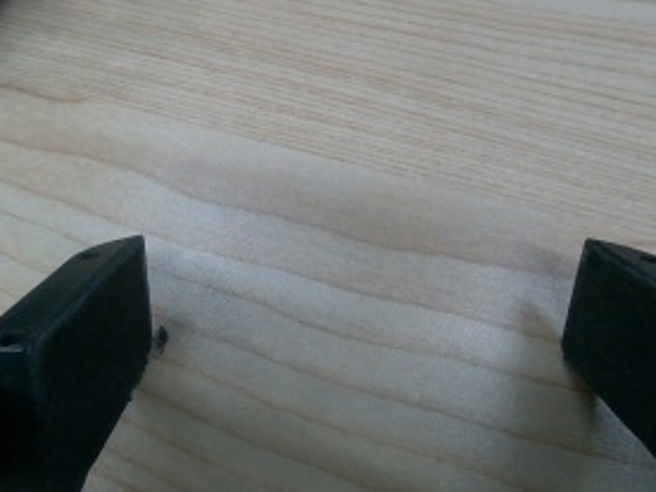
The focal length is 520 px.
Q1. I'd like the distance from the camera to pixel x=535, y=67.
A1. 5.4 in

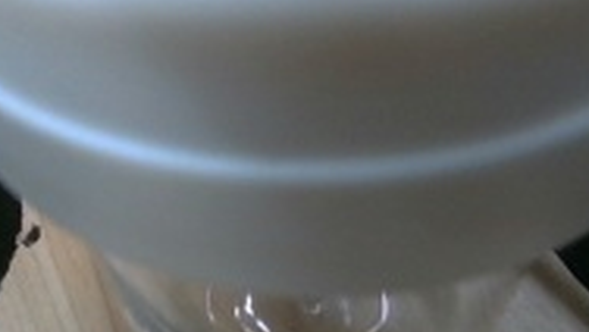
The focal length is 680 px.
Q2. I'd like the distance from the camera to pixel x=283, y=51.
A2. 1.8 in

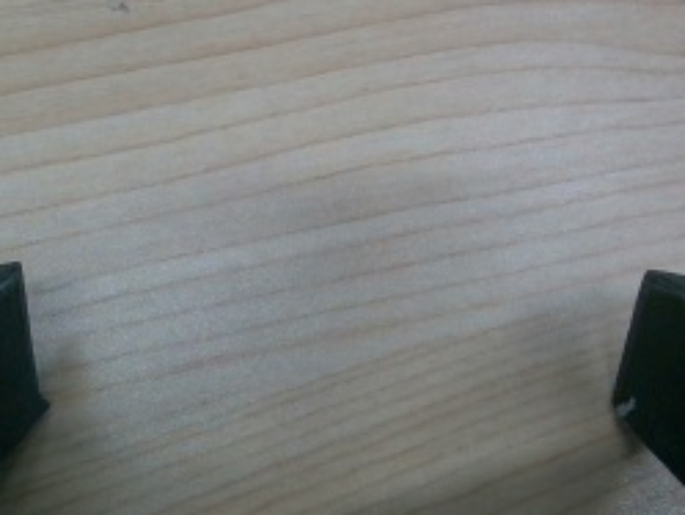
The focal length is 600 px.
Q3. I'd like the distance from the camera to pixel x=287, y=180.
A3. 5.5 in

